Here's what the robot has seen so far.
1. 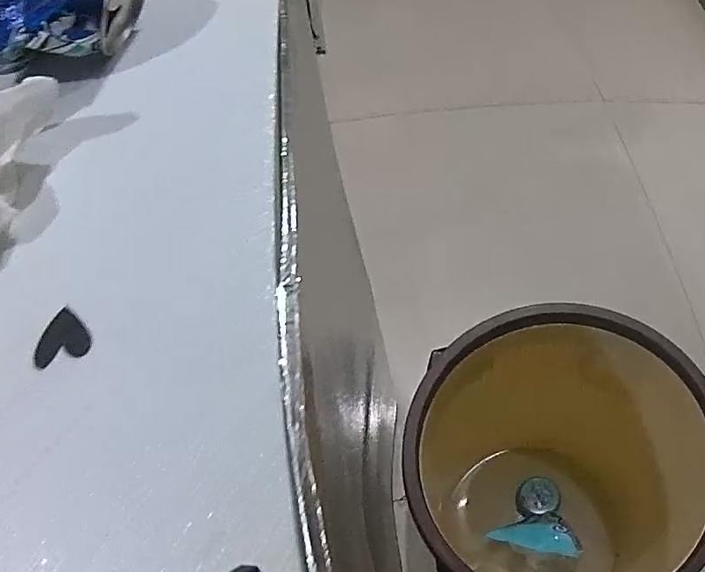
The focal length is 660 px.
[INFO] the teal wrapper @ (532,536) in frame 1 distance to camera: 582 millimetres
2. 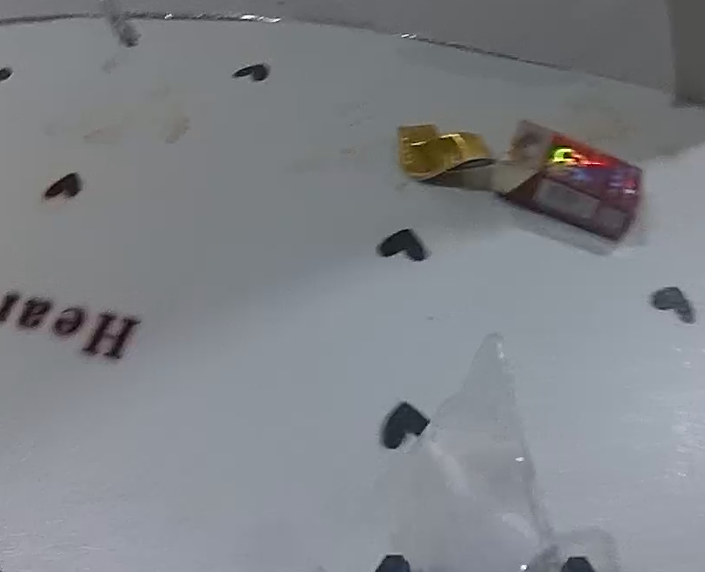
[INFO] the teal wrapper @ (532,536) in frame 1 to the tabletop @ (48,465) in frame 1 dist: 500 millimetres
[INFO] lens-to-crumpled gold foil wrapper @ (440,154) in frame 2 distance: 395 millimetres
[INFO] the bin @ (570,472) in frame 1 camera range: 663 millimetres
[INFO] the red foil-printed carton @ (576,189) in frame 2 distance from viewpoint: 370 millimetres
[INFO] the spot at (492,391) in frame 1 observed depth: 561 millimetres
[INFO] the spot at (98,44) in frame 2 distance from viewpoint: 549 millimetres
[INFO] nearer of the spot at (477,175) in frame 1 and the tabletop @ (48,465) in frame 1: The tabletop @ (48,465) in frame 1
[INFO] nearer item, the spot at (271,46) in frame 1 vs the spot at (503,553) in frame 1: The spot at (271,46) in frame 1
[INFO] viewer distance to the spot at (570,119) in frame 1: 1307 millimetres
